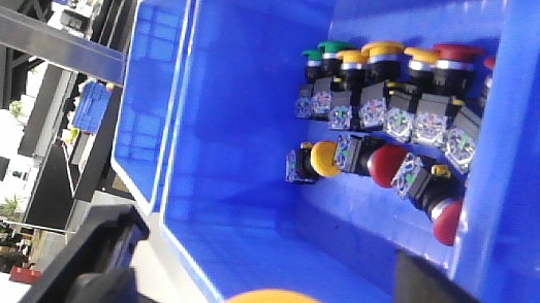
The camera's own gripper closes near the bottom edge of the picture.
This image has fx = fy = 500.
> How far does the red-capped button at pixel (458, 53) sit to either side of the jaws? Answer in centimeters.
Something like 14.3 cm to the right.
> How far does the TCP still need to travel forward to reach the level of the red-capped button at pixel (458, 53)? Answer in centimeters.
Something like 26.6 cm.
